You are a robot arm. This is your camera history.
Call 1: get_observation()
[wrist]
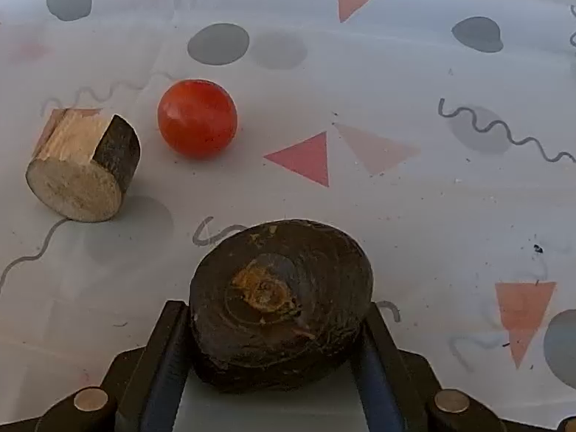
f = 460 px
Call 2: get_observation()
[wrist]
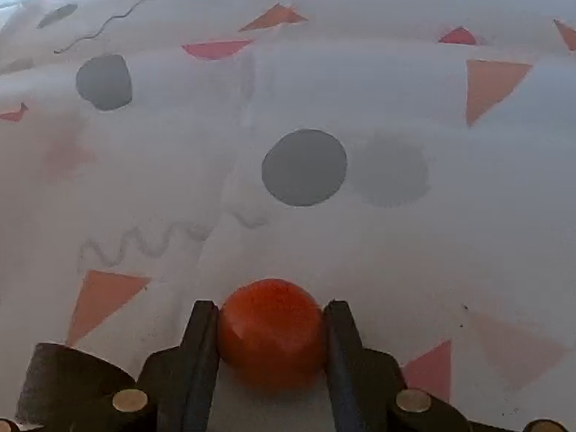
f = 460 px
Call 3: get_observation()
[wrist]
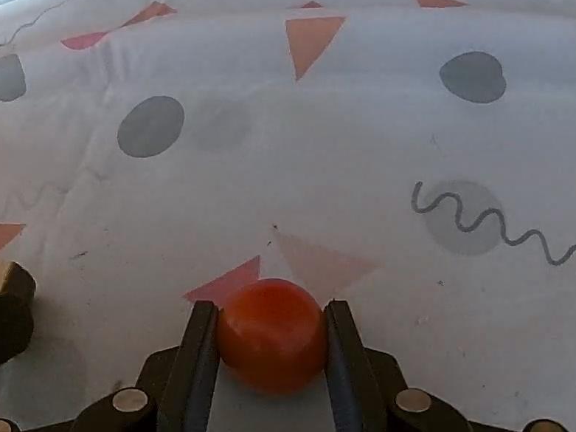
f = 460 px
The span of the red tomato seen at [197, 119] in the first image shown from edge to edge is 0.029 metres.
